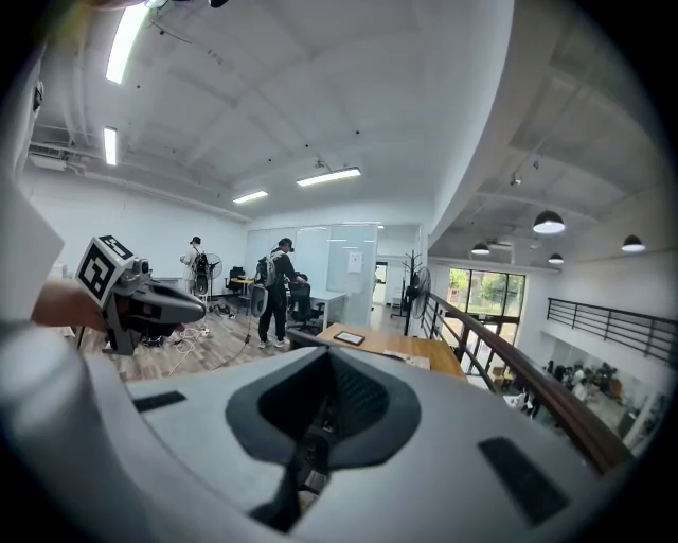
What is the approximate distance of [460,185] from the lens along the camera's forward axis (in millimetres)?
1117

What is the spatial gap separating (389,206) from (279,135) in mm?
2576

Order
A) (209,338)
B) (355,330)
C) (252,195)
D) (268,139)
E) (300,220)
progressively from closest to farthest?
(355,330)
(209,338)
(268,139)
(252,195)
(300,220)

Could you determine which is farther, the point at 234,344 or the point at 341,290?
the point at 341,290

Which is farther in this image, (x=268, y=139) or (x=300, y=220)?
(x=300, y=220)

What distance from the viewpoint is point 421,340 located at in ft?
3.559

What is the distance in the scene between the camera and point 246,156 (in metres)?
2.900

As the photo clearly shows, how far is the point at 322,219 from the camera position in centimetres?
377.6

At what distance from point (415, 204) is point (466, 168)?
7.071 feet

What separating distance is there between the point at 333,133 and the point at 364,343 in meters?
3.139

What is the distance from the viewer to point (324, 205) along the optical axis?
12.330 ft

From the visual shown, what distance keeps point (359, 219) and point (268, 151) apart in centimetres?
245.6

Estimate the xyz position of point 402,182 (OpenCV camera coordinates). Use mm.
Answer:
(1473, -1841, 2978)

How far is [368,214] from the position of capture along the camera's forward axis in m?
3.307

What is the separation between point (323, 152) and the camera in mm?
2755

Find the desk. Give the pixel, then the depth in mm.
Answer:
(398,347), 997 mm

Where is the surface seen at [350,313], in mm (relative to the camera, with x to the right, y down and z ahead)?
(388, 937, 3389)

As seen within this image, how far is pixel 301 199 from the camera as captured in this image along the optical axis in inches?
159.66
